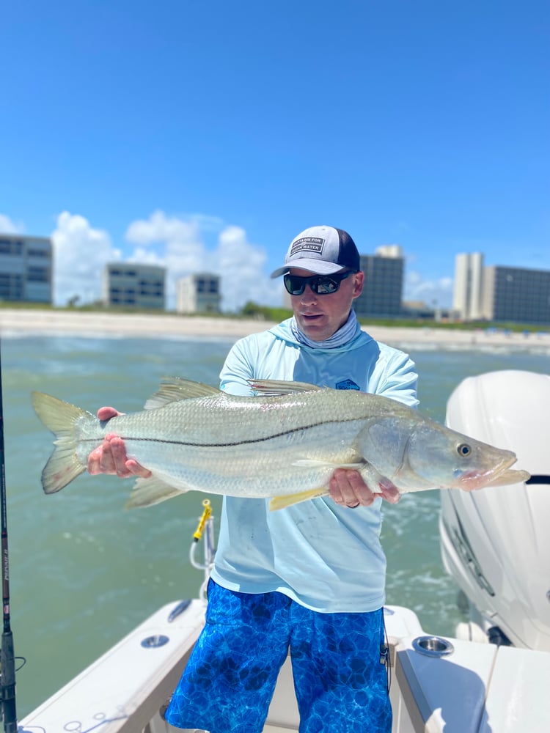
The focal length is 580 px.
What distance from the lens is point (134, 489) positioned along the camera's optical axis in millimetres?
2781

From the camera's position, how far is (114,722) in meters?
2.75

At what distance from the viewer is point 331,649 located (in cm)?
251

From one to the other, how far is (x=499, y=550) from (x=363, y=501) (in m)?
2.08

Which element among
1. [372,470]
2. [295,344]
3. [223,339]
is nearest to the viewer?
[372,470]

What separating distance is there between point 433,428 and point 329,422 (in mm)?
415

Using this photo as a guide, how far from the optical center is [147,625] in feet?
12.1

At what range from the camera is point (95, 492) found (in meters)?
9.51

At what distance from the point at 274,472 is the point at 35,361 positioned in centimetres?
3050

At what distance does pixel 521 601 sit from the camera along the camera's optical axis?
12.0 ft

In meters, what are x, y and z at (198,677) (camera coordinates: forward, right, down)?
(2.60, -0.35, 1.41)

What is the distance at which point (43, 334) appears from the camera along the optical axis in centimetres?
5406

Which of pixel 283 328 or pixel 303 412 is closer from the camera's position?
pixel 303 412

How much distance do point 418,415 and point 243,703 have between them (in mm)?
1526

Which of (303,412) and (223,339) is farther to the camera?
(223,339)

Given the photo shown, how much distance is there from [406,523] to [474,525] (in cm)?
446

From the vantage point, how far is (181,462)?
2561 mm

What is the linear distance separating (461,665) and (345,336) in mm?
1952

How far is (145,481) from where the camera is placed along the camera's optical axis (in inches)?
106

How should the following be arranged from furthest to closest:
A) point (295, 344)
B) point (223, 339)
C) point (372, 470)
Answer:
point (223, 339) > point (295, 344) > point (372, 470)

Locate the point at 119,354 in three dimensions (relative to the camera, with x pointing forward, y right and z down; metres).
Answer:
(36.31, -9.82, -0.76)

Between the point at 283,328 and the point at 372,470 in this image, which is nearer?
the point at 372,470

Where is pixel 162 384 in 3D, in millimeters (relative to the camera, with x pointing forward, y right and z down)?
(2791, -545, 87)
